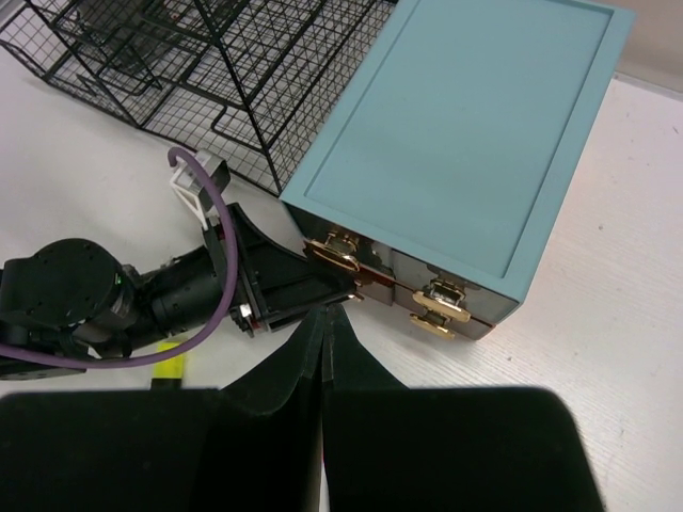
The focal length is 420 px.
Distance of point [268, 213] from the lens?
440 millimetres
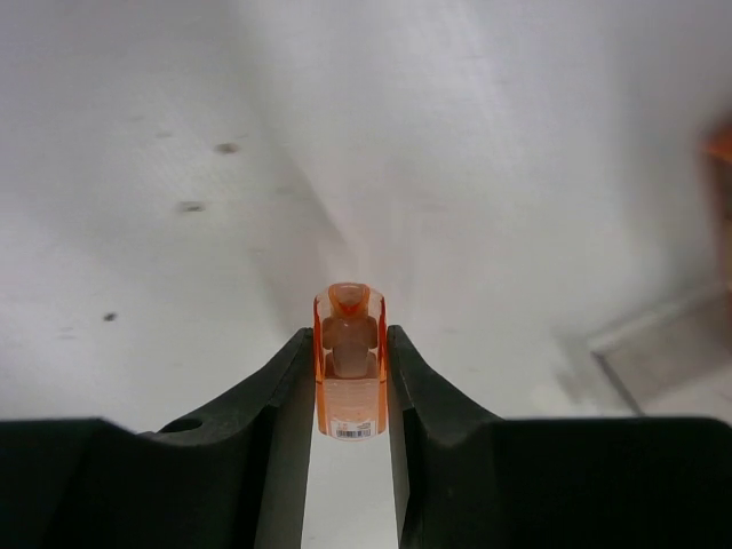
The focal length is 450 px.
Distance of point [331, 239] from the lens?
184 millimetres
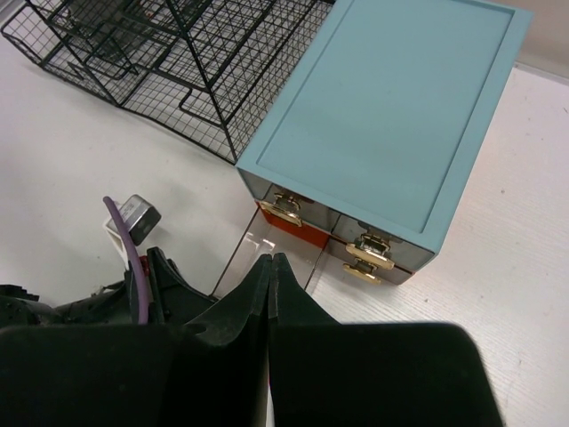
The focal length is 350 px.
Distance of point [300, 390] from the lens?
30 millimetres
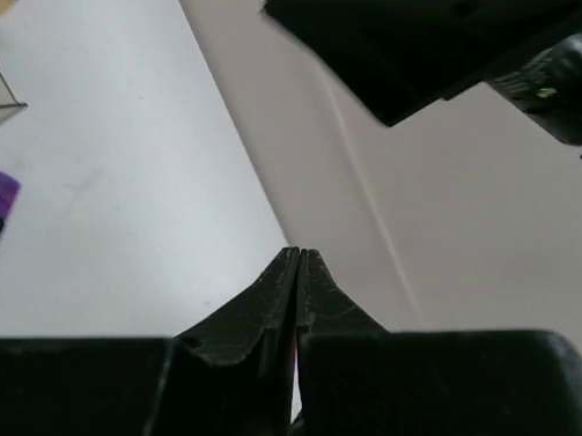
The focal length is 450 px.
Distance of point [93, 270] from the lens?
360 millimetres
